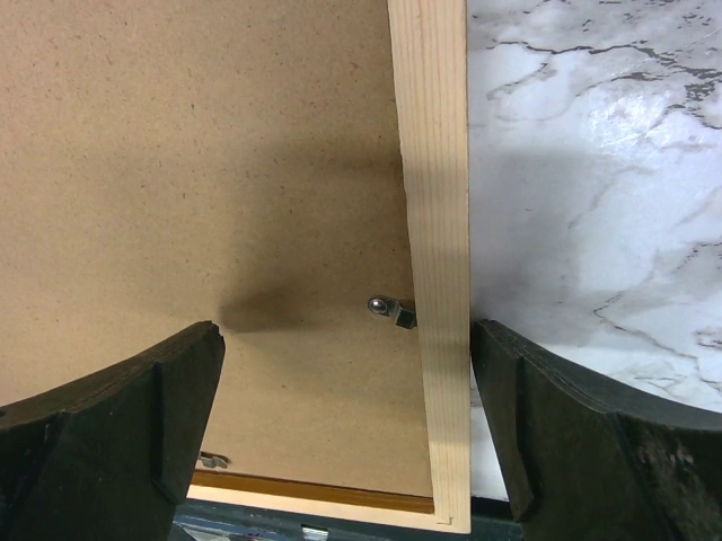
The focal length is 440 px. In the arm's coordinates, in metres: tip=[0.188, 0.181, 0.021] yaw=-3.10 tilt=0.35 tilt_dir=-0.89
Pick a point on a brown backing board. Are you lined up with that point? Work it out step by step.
Brown backing board: at (201, 166)
Going straight down, the gripper lands at: (349, 323)
Error right in the image ≈ -0.044 m
Error up in the image ≈ 0.053 m
Image right, in the arm's axes = (cos(yaw), sin(yaw)) = (cos(-3.10), sin(-3.10)) = (-0.999, -0.042)
Image up, in the arm's axes = (-sin(yaw), cos(yaw)) = (0.042, -0.999)
Move = error right × image right + error up × image up = -0.044 × (-0.999, -0.042) + 0.053 × (0.042, -0.999) = (0.046, -0.051) m
Target = tip + move = (0.188, 0.181) + (0.046, -0.051) = (0.234, 0.130) m
Length of the move = √(0.046² + (-0.051)²) = 0.069 m
Lined up (within 0.02 m)? 0.069 ≥ 0.02, so no
